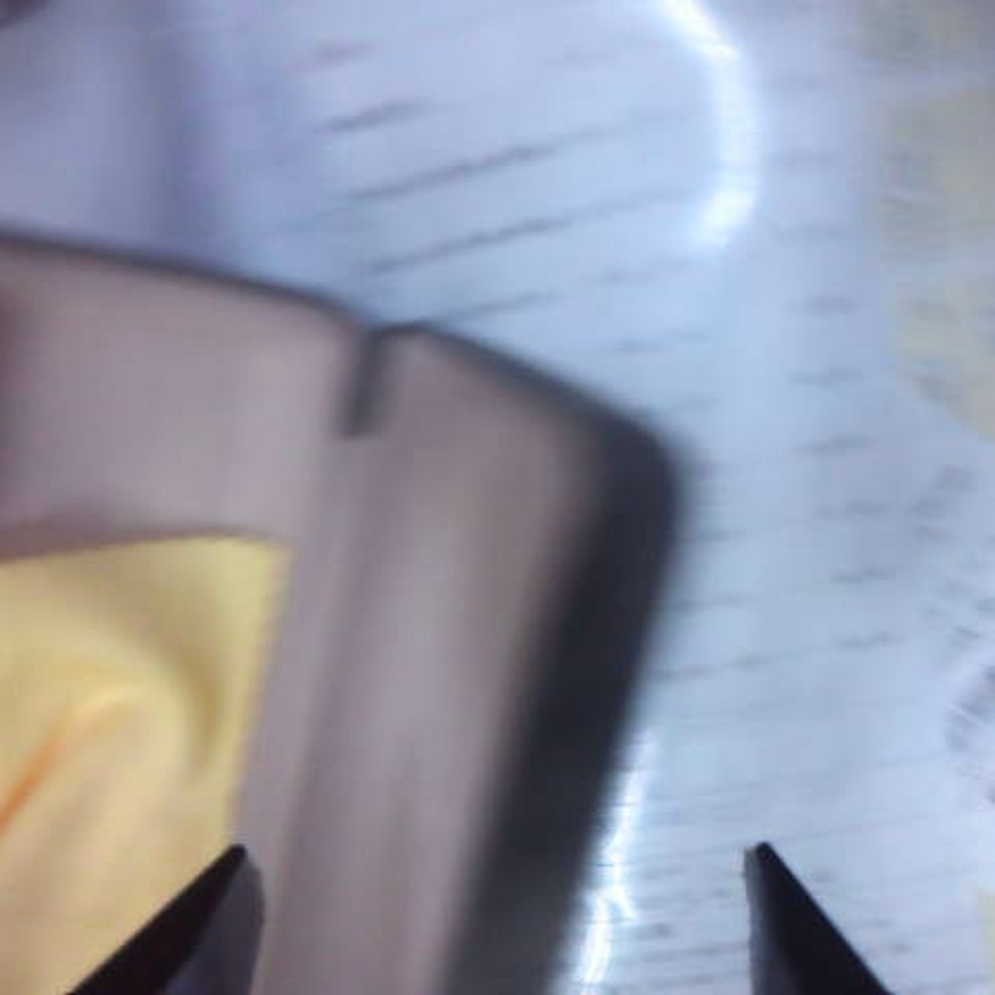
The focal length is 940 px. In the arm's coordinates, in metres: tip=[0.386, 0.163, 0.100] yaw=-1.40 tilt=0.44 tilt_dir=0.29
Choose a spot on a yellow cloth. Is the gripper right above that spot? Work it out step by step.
Yellow cloth: pixel (86, 730)
Where the gripper would land: (562, 681)
Gap right in the picture ≈ -0.078 m
Gap up in the picture ≈ -0.011 m
Picture right, in the arm's axes = (cos(yaw), sin(yaw)) = (cos(-1.40), sin(-1.40)) = (0.170, -0.985)
Picture up, in the arm's axes = (-sin(yaw), cos(yaw)) = (0.985, 0.170)
Move = gap right · picture right + gap up · picture up = -0.078 · (0.170, -0.985) + (-0.011) · (0.985, 0.170) = (-0.024, 0.075) m
New position = tip + move = (0.386, 0.163) + (-0.024, 0.075) = (0.362, 0.238) m
Distance to move = √((-0.024)² + 0.075²) = 0.079 m
Lined up (within 0.02 m)? 0.079 ≥ 0.02, so no
